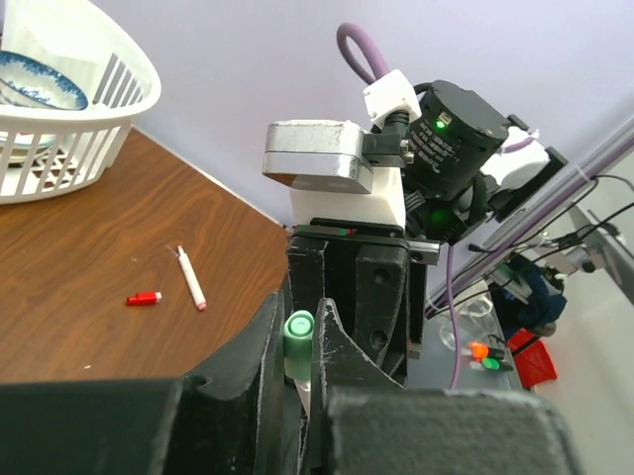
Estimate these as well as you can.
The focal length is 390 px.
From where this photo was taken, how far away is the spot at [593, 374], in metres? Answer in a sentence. The z-distance from the camera to the spot at [593, 374] is 2.090 m.
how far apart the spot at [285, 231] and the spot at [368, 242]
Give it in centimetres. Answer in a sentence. The segment joining the spot at [285, 231] and the spot at [368, 242] has a length of 61.2 cm.
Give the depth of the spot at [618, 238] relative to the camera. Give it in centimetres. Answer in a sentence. In this image, the depth of the spot at [618, 238] is roughly 77.3 cm.
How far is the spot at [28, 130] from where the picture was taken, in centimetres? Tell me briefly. The spot at [28, 130] sits 38.5 cm from the camera.
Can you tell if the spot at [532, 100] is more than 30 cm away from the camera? yes
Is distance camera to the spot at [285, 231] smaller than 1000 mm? yes
